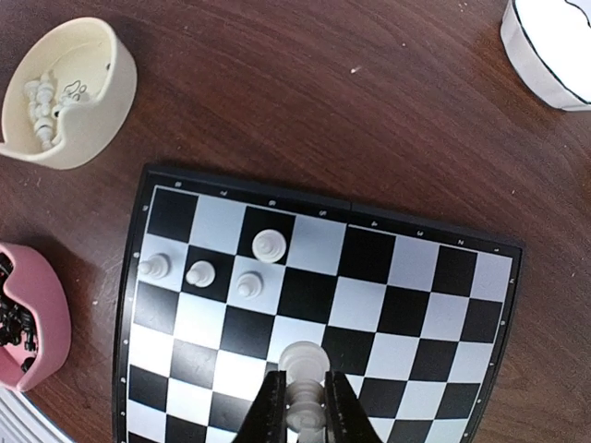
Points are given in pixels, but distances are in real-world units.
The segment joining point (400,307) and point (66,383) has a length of 28.4 cm.
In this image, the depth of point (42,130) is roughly 18.8 cm.
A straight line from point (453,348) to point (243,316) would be 14.5 cm long.
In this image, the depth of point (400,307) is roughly 18.9 cm.
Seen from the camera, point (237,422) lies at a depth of 18.1 cm.
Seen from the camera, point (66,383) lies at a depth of 19.5 cm.
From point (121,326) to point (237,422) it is 10.4 cm.
